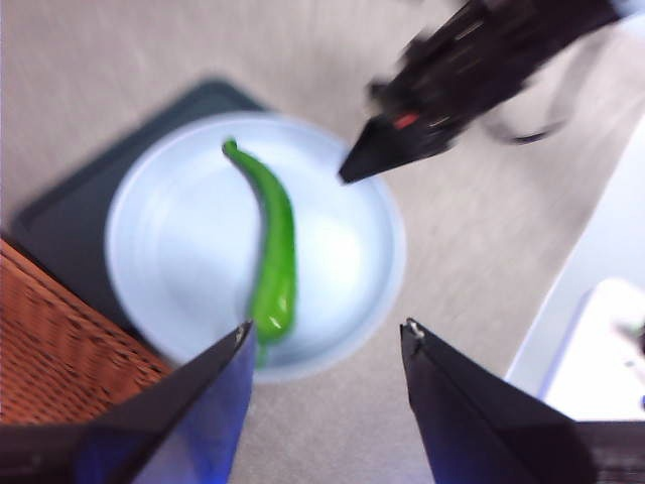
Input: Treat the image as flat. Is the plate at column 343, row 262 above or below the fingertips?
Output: above
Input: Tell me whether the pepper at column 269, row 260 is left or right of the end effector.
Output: left
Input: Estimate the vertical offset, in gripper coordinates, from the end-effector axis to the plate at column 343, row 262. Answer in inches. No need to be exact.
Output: down: 4
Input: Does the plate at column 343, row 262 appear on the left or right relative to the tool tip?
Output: right
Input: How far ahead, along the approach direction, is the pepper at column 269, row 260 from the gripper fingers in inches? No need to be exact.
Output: 8
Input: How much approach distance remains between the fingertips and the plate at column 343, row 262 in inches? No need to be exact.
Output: 11
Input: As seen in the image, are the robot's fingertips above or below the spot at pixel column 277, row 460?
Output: above
